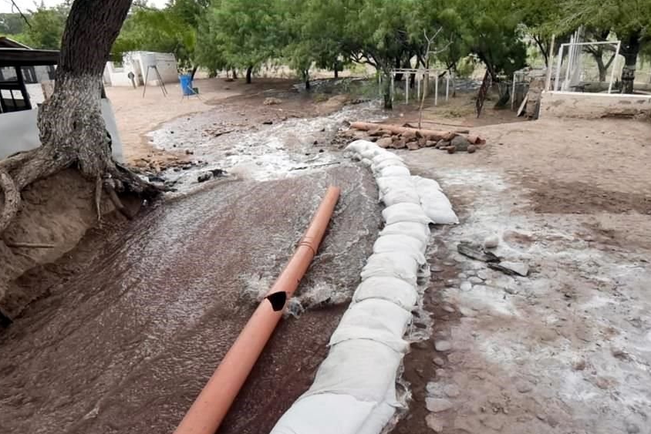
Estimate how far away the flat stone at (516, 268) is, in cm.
338.5
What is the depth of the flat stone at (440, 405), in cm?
227.0
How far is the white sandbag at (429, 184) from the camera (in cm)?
535.5
